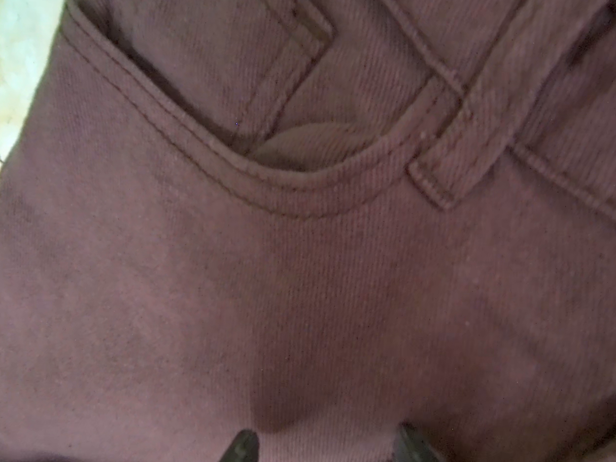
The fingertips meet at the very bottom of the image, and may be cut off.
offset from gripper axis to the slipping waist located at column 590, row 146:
6cm to the right, then 8cm up
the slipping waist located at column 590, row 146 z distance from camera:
8cm
